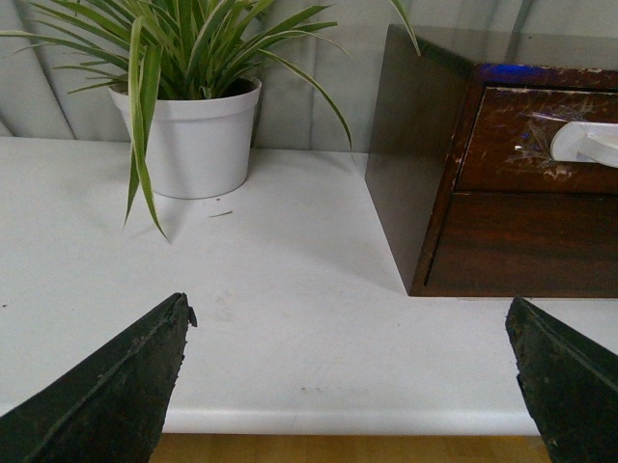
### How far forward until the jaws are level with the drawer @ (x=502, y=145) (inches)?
7.4 inches.

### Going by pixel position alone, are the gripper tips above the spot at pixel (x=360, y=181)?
No.

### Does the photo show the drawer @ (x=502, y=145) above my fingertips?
Yes.

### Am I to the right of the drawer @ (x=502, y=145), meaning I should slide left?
No.

